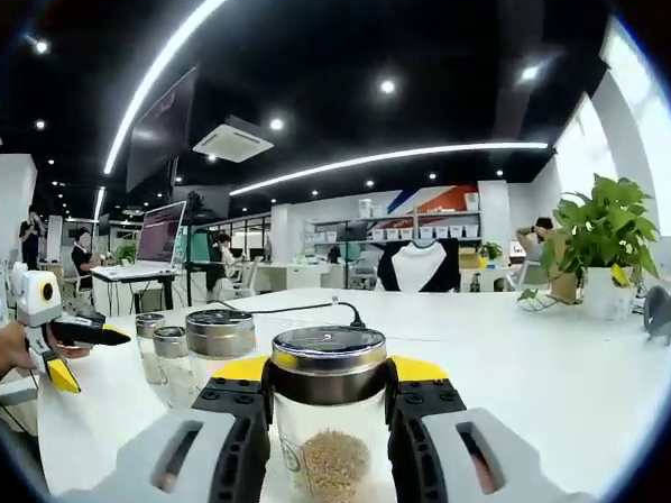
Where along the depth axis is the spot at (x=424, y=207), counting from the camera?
The camera is 173.9 inches from the spot at (x=424, y=207).
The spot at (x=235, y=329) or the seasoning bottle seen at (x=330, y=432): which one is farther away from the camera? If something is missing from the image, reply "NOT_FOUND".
It's the spot at (x=235, y=329).
